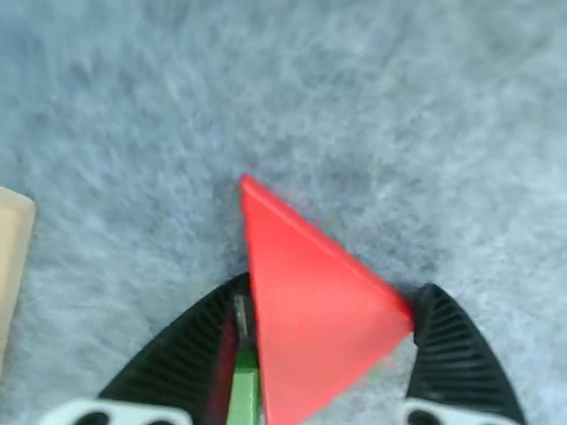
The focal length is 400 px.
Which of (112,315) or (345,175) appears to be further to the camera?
(112,315)

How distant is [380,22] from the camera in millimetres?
87

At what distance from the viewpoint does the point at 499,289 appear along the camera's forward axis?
11.6cm

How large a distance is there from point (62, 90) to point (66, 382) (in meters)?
0.10

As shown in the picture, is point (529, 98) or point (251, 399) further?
point (251, 399)

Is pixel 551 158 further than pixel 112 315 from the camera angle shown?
No

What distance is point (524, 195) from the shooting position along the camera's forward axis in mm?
103

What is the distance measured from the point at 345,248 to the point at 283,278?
2.0 cm

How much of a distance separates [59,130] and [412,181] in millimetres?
90

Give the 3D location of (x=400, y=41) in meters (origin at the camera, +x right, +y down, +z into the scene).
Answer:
(0.024, -0.038, 0.088)

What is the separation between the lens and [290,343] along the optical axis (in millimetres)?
112

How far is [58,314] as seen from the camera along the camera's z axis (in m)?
0.13

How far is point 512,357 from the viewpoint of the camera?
0.415 ft

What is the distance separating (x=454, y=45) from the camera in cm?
8.8

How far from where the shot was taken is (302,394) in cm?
11.9

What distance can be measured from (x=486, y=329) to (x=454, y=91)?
7.3 centimetres

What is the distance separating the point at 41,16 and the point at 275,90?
0.05 metres

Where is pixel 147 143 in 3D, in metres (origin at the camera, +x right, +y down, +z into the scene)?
(-0.037, -0.017, 0.101)

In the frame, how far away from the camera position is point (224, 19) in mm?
88

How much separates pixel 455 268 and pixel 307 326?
4.5 centimetres

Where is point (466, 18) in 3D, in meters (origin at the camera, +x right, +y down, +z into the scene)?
(0.037, -0.042, 0.086)
